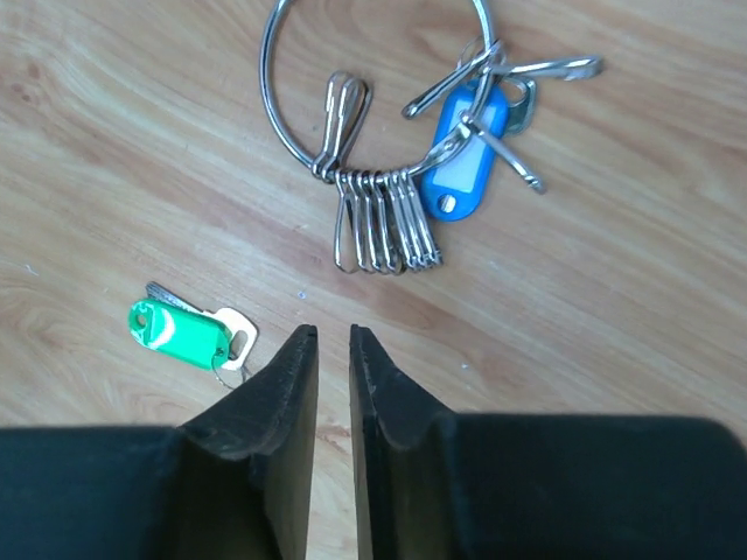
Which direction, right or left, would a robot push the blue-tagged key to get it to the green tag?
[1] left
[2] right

[1] left

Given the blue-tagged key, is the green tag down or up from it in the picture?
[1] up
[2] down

[2] down

